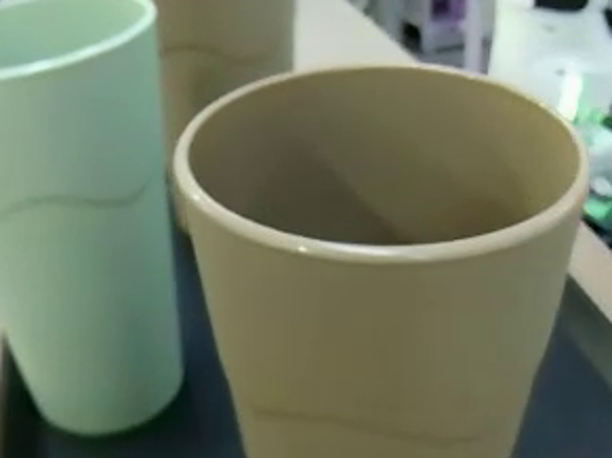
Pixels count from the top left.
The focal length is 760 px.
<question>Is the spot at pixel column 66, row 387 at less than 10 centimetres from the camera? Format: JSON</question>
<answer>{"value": false}</answer>
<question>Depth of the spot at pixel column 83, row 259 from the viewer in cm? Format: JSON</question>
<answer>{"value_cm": 23.9}</answer>
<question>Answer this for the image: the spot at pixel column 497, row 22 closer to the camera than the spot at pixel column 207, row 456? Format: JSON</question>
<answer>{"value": false}</answer>
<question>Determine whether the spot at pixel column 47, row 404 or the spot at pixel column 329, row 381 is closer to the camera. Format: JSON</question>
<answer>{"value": "spot at pixel column 329, row 381"}</answer>
